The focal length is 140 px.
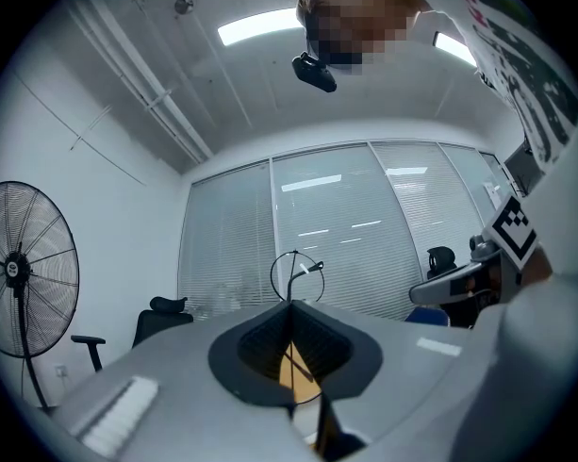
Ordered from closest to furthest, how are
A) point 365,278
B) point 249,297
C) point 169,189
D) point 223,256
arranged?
point 365,278 → point 249,297 → point 223,256 → point 169,189

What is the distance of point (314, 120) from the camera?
1606mm

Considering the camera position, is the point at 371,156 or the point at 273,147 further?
the point at 273,147

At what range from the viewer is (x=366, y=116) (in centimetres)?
150.7

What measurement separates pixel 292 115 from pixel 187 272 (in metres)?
2.394

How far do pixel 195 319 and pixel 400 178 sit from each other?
238.5 cm

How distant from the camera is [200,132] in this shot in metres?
1.869

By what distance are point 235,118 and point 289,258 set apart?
2373 mm

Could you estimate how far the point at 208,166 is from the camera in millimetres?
1660

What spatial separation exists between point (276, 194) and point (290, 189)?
14.3 centimetres

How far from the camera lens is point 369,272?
3.123 ft

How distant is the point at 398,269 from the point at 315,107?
2312 millimetres

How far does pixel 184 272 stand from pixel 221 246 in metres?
0.522

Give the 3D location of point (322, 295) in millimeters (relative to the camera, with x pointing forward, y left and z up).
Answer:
(964, -246, -471)

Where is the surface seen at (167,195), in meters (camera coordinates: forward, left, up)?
(1.414, 1.490, 0.438)

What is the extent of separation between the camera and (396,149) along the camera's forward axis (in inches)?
49.40

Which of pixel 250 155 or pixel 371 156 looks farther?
pixel 250 155

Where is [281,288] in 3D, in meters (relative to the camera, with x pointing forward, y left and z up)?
(1.011, 0.057, -0.432)

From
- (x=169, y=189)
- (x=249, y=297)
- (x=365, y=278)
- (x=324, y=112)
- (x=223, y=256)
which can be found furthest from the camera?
(x=324, y=112)

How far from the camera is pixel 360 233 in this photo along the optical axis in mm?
1056

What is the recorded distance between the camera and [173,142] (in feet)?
5.124

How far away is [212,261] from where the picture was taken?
47.99 inches
